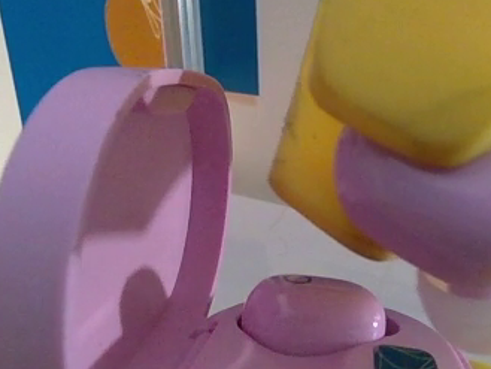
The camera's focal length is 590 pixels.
### Should the lid at pixel <106, 235> be slid right or left to be centred horizontally, assuming the camera doesn't move? Answer in JSON.
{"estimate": "right"}

### Which side of the image should the lilac-pink charging case at pixel <106, 351> move toward to become horizontally centred? Answer in JSON.
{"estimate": "right"}

### Toward which side of the frame must the lilac-pink charging case at pixel <106, 351> be moved to get to the lilac-pink earbud at pixel <294, 314>? Say left or right. Answer in JSON.
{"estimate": "right"}

### Toward the lilac-pink charging case at pixel <106, 351>, does the lid at pixel <106, 235> need to move up or down in the image? Answer in JSON.
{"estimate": "down"}

